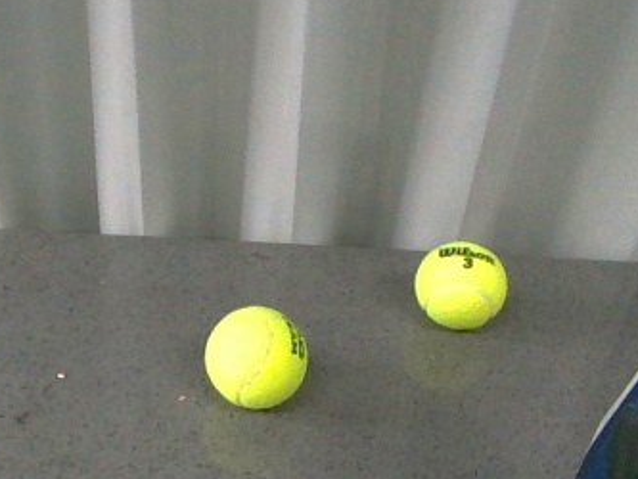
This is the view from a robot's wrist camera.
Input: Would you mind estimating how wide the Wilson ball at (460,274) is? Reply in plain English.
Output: Approximately 0.068 m.
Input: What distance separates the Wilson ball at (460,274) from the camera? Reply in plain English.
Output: Roughly 0.575 m.
